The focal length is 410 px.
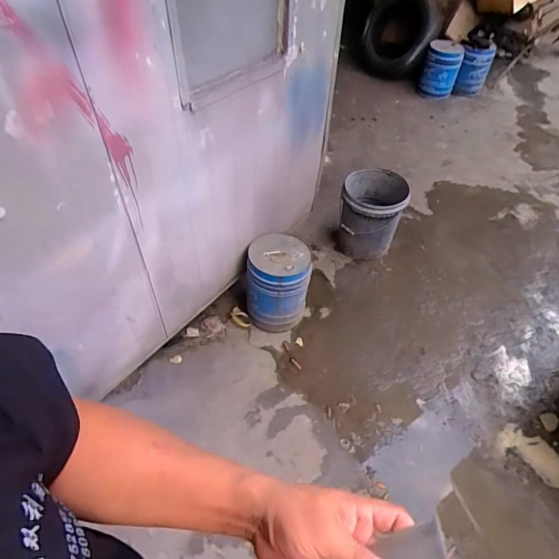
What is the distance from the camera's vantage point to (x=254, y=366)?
5.869 ft

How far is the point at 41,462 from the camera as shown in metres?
0.269

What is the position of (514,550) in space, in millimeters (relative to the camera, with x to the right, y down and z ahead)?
(802, 923, 1397)

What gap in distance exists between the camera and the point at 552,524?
1.446 meters

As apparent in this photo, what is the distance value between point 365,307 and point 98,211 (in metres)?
1.401

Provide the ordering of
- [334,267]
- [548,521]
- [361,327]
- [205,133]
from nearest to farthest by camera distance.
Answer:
1. [205,133]
2. [548,521]
3. [361,327]
4. [334,267]

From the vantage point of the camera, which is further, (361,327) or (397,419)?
(361,327)

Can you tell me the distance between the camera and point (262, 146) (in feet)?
4.877

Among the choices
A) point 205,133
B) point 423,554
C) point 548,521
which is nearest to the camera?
point 423,554

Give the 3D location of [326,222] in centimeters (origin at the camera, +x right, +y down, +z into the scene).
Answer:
(27.2, -32.8, 236.2)

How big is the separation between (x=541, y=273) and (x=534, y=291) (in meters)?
0.180

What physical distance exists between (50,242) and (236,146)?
665mm

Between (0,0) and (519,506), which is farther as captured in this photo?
(519,506)

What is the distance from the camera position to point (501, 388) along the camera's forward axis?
1.781 meters

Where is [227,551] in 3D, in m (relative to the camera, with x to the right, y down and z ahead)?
(-0.158, 0.819, 1.229)

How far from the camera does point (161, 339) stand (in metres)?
1.577

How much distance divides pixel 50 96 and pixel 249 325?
4.374ft

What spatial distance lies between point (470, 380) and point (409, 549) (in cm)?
167.2

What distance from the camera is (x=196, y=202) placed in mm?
1372

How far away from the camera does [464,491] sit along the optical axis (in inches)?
60.09

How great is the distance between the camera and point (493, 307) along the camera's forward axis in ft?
6.958

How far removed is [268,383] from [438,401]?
717 mm

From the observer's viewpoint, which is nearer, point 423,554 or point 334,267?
point 423,554
